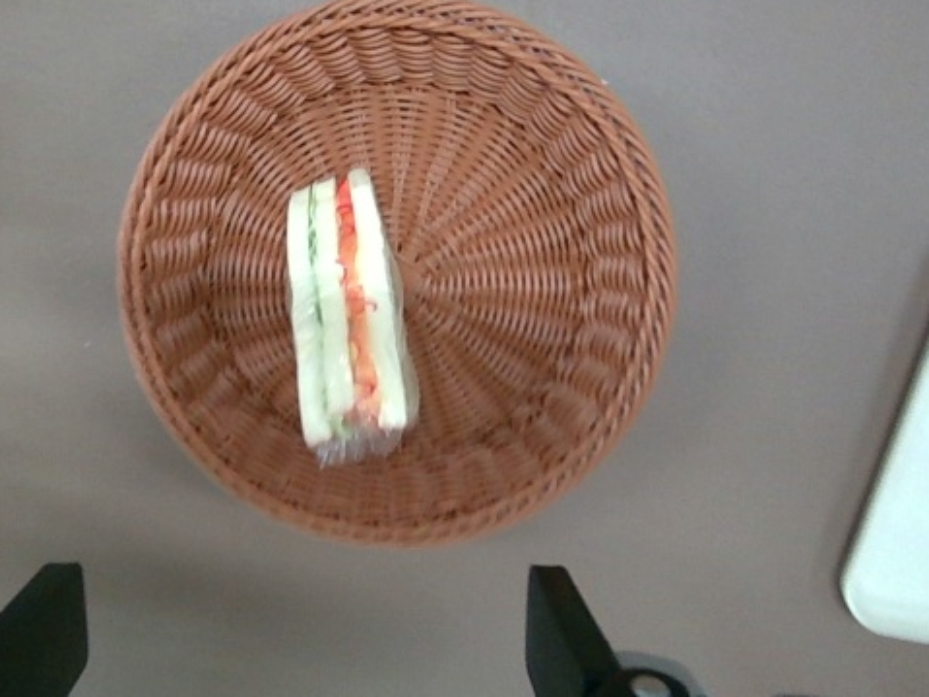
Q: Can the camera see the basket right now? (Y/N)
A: Y.
